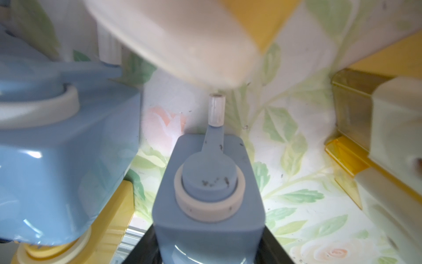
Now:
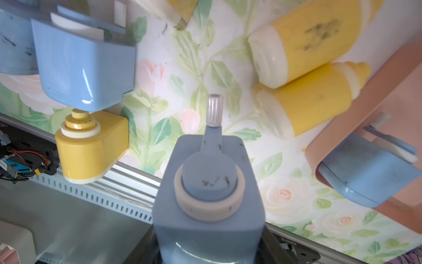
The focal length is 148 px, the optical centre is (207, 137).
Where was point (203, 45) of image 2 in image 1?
[256, 84]
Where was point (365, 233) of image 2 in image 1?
out of view
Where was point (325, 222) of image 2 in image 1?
out of view
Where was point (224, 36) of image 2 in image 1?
[295, 69]
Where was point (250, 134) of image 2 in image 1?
[308, 195]
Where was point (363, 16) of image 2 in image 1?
out of view
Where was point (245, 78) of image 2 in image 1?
[318, 129]
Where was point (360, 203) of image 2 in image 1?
out of view
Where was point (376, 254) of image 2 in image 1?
out of view
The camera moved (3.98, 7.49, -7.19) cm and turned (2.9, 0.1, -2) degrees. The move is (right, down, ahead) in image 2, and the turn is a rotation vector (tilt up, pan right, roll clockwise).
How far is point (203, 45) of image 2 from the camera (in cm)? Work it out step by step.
Same point in image 1: (256, 84)
Lens distortion: small, but non-square pixels can throw off triangulation
Estimated depth ≈ 17.8 cm
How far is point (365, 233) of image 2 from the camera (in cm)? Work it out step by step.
Same point in image 1: out of view, so can't triangulate
Estimated depth ≈ 31.9 cm
